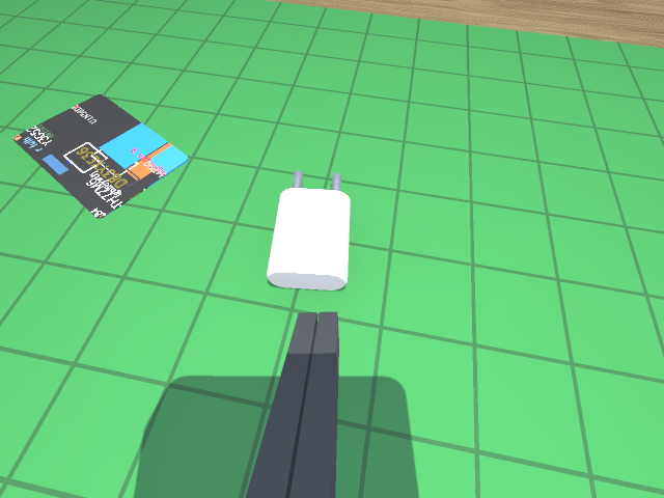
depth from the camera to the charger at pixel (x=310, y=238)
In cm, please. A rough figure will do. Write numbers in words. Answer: Fourteen centimetres.
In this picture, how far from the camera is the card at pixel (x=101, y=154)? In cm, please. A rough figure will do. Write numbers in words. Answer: Nineteen centimetres.
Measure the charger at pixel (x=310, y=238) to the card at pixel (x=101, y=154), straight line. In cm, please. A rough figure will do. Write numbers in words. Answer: Thirteen centimetres.
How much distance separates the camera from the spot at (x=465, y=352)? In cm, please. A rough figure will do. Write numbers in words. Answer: Fourteen centimetres.
